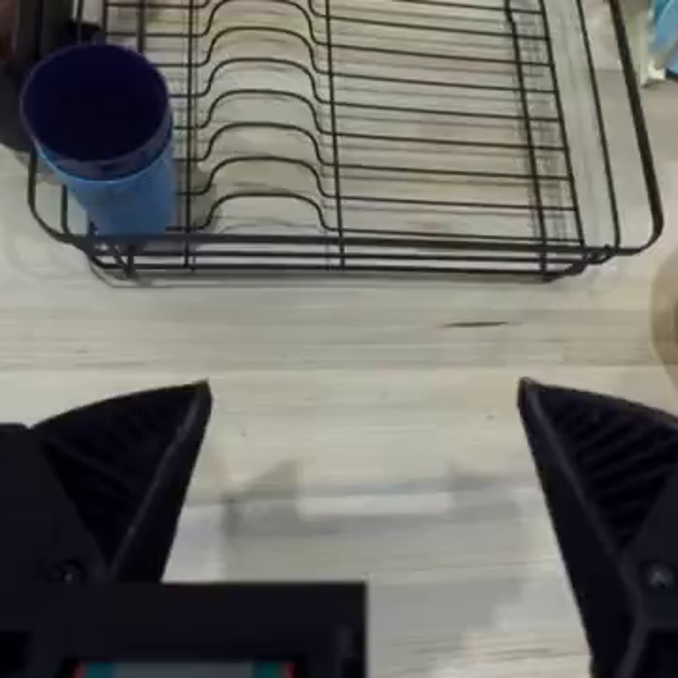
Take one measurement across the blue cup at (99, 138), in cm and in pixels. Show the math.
True size ≈ 6.8 cm
Edges: (33, 141), (173, 136)
Size in pixels = √((173 - 33)² + (141 - 136)²) = 140 px
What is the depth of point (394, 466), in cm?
47.7
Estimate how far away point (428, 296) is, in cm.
51.8
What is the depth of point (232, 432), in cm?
46.5
